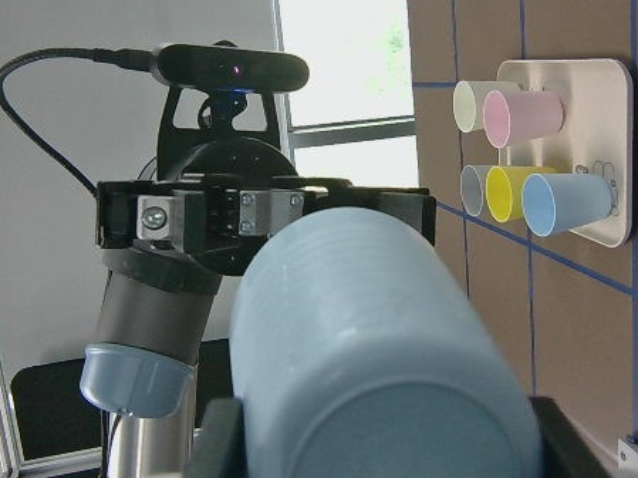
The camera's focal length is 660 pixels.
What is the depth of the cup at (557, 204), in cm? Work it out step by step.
Physical size ≈ 10.1 cm
Edge pixels: (523, 204), (611, 204)
Size in pixels = 611 - 523 = 88 px
Distance from the camera = focal length * physical size / size in pixels = 660 * 10.1 / 88 = 75.8 cm
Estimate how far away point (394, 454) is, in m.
0.120
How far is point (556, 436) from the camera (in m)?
0.132
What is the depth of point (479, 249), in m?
1.185
